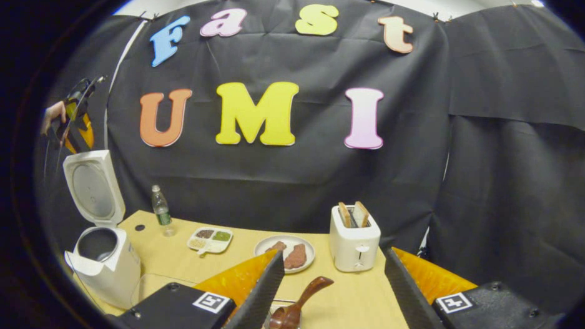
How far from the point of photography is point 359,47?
2.539ft

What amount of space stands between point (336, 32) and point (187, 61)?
30.35 inches

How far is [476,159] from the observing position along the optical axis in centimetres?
58.9

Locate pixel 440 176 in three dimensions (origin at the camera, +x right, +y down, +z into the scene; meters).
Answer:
(0.755, 0.061, 0.827)

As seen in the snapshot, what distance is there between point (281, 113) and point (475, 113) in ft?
2.94

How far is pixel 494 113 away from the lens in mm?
485

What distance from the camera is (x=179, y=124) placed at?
2.857ft

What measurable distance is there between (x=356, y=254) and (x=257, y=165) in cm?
59.0

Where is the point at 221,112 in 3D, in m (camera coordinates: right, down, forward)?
(-0.338, -0.273, 0.862)

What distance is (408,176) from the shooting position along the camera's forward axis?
849mm

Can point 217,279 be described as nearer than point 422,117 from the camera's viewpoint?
Yes

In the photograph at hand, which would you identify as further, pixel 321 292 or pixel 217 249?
pixel 217 249

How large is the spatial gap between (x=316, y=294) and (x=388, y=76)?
1.03 meters

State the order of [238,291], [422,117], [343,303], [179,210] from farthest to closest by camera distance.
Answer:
[179,210] → [422,117] → [343,303] → [238,291]

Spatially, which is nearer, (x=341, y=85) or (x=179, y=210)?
(x=341, y=85)

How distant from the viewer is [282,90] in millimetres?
843

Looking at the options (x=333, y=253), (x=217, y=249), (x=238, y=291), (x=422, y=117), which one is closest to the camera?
(x=238, y=291)

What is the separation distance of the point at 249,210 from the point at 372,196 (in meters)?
0.59

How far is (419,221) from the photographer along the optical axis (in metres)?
0.88

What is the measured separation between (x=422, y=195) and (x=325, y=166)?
541 mm

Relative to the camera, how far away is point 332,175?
876 mm

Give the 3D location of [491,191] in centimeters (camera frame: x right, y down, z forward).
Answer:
(78.4, 11.1, 49.7)

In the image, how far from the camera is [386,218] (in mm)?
889
